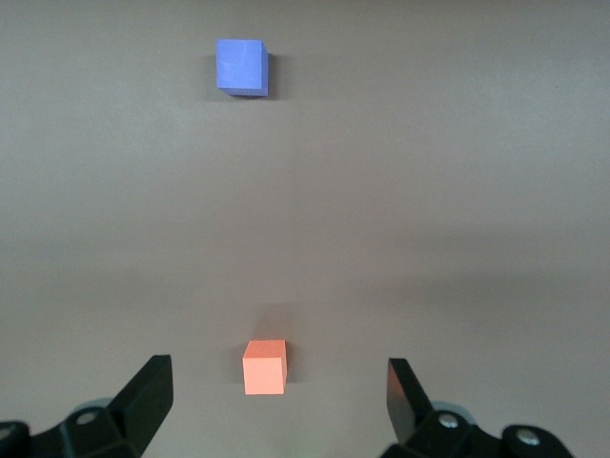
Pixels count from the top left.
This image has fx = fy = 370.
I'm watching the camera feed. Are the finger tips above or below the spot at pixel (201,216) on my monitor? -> In the 2D image, the finger tips are below the spot at pixel (201,216).
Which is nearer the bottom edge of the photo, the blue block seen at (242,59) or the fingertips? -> The fingertips are nearer the bottom of the photo than the blue block seen at (242,59).
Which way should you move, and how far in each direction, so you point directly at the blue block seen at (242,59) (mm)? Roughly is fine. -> 71mm to the left and 244mm up to line up with the blue block seen at (242,59).
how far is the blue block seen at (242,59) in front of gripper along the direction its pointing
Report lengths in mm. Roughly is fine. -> Around 347mm to go.
